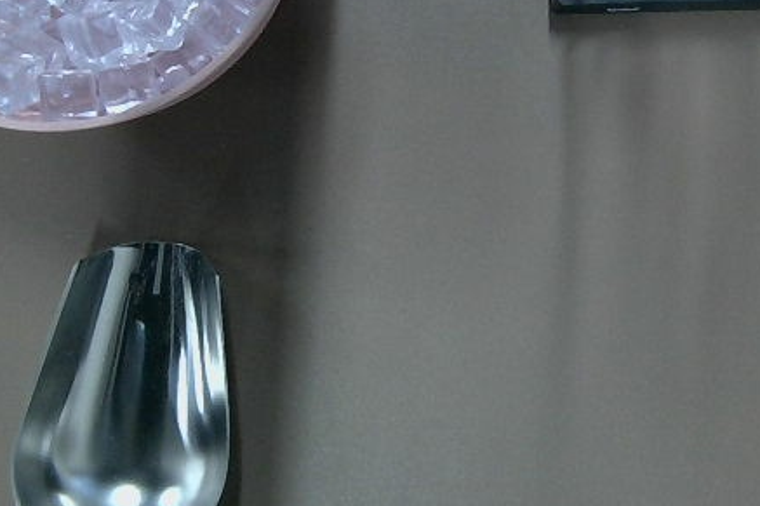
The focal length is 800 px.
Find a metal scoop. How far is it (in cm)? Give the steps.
Location: (124, 440)
Opposite edges: (30, 404), (226, 466)
Size in the image = √((226 − 30)² + (466 − 404)²) = 206 px
Actual size ≈ 9.5 cm
Depth = focal length × actual size / size in the image = 800 × 9.5 / 206 = 36.9 cm
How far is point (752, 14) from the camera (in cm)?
39.8
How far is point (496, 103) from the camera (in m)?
0.40
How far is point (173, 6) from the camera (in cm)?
33.9
